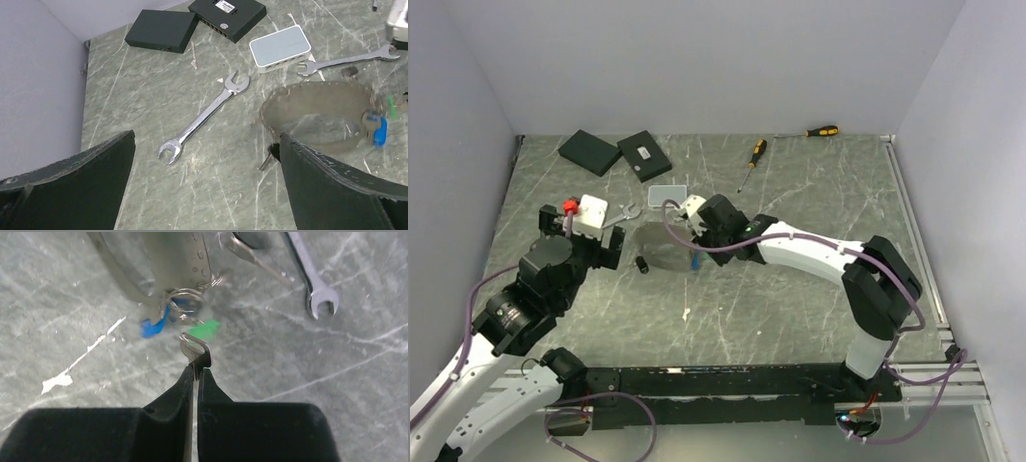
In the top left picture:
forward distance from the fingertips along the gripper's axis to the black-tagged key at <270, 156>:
4.5 inches.
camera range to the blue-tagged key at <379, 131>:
13.3 inches.
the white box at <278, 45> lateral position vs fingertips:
Right by 4.7 inches.
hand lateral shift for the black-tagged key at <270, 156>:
Right by 3.6 inches.
